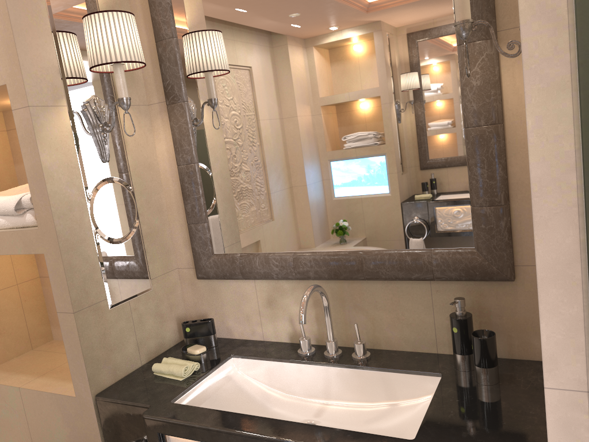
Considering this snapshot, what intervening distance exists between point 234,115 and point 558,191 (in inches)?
48.6

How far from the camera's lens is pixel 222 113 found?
1.76 m

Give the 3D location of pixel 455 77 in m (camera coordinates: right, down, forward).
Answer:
(0.44, -0.39, 1.40)

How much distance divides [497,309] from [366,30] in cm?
90

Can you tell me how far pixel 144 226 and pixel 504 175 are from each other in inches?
48.7

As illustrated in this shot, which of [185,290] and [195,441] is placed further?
[185,290]

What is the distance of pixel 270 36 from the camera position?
1.62 metres

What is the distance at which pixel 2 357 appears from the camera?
2.08 metres

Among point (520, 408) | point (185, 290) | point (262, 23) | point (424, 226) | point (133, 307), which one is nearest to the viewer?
point (520, 408)

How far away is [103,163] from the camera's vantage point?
172cm

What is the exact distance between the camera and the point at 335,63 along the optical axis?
1.54 metres

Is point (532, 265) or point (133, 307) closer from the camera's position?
point (532, 265)

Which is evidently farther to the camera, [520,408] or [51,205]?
[51,205]

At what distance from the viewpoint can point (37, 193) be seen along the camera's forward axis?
1.56 m

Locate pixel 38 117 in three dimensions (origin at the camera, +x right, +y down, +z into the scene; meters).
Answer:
(-0.76, -0.31, 1.52)

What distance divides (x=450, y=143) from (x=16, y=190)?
1.51 metres

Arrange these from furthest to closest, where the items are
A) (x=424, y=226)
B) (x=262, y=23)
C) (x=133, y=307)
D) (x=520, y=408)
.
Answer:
(x=133, y=307) → (x=262, y=23) → (x=424, y=226) → (x=520, y=408)

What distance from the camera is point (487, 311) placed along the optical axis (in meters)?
1.50

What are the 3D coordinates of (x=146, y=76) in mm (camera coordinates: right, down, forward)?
(-553, -540, 1904)

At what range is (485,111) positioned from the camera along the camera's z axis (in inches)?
53.5

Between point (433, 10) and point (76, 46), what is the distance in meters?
1.12

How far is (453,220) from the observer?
4.85 feet

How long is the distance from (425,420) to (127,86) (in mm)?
1469
